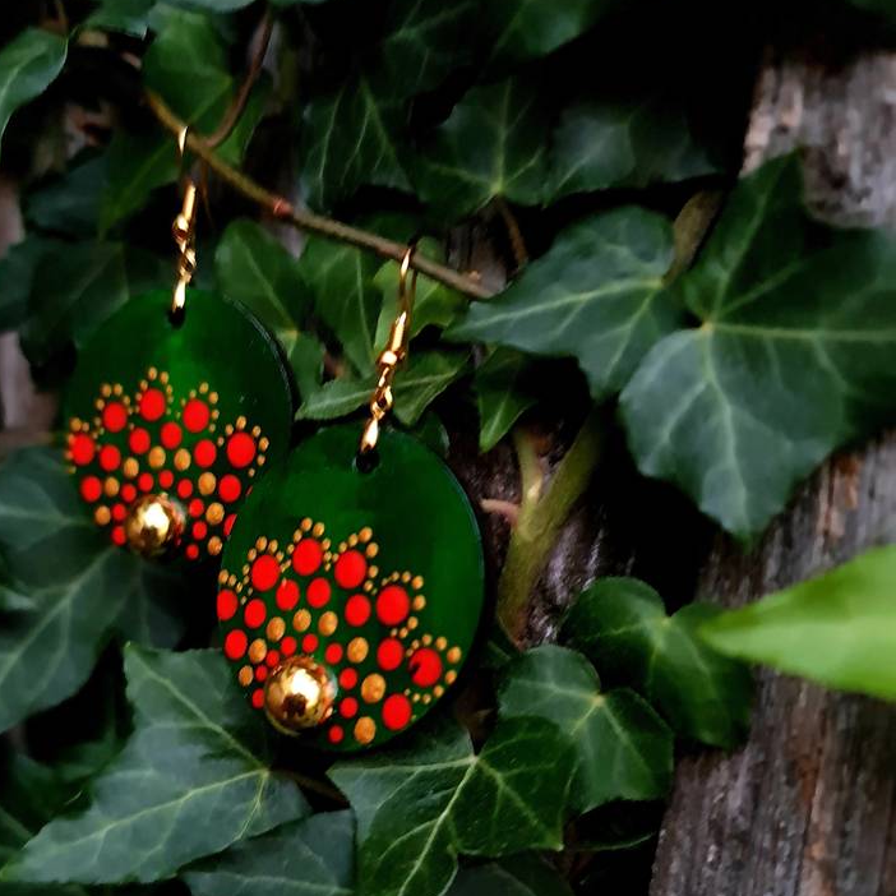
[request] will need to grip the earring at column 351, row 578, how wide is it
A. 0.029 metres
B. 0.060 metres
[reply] A.
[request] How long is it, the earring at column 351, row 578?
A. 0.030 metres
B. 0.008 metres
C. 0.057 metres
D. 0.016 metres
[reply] C.
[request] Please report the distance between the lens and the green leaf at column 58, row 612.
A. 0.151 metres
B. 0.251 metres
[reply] B.
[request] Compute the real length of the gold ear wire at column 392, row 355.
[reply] 0.025 metres
